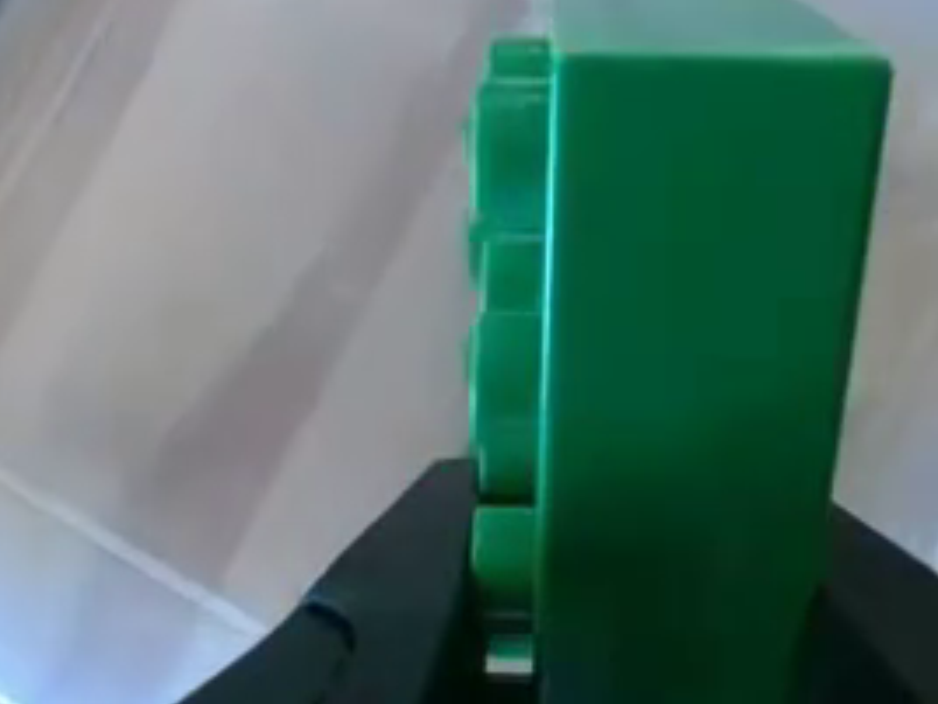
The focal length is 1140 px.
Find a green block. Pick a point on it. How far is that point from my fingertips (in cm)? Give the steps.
Where the fingertips would meet: pixel (609, 521), depth ~ 11.0 cm
Green block: pixel (691, 383), depth ~ 7.4 cm
Ahead = object depth - fingertip depth = 7.4 - 11.0 = -3.6 cm
Right of the fingertips ~ 0.2 cm
Down from the fingertips ~ -1.5 cm
Distance = sqrt(ahead**2 + right**2 + down**2) = sqrt((-3.6)**2 + 0.2**2 + (-1.5)**2) = 3.9 cm
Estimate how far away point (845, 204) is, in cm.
7.0
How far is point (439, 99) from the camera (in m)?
0.20
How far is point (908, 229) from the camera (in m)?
0.18
